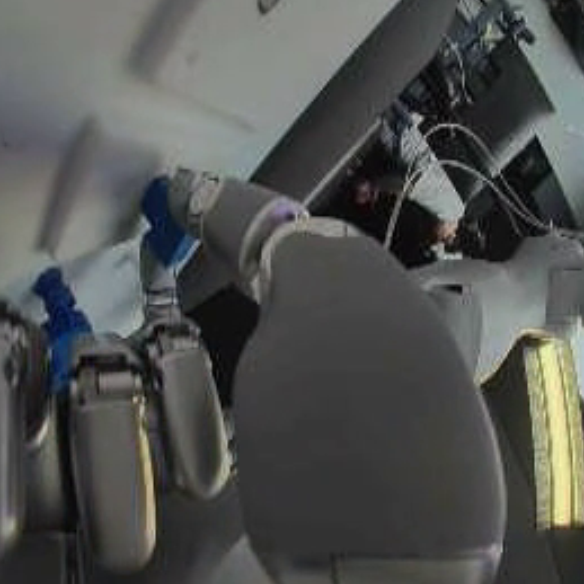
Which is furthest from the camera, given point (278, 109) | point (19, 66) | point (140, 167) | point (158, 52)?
point (278, 109)

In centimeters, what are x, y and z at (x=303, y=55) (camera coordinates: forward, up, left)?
(13.7, 9.4, -0.9)

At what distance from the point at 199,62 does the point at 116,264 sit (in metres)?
0.112

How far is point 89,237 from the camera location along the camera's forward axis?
103mm

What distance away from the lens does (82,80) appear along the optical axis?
0.192 ft

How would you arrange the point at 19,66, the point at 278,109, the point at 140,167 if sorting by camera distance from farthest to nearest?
the point at 278,109, the point at 140,167, the point at 19,66

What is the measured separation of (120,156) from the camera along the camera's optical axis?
3.55 inches

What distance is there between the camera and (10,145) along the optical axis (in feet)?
0.167

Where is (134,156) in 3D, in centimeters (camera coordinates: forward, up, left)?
(9.7, 4.0, 5.6)

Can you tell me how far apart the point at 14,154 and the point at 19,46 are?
0.088 feet

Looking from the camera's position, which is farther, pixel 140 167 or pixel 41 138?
pixel 140 167

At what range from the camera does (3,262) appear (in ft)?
0.238

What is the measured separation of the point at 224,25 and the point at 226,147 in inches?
2.92

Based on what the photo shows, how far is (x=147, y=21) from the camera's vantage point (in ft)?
0.202

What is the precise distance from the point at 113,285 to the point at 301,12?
163mm

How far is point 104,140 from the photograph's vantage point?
3.12 inches

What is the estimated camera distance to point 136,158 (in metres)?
0.099

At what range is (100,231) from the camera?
0.107m

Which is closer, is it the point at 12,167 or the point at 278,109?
the point at 12,167

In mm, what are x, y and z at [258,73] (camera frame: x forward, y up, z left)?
(117, 74, 12)

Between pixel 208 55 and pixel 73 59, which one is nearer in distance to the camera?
pixel 73 59

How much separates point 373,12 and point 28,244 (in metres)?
0.203
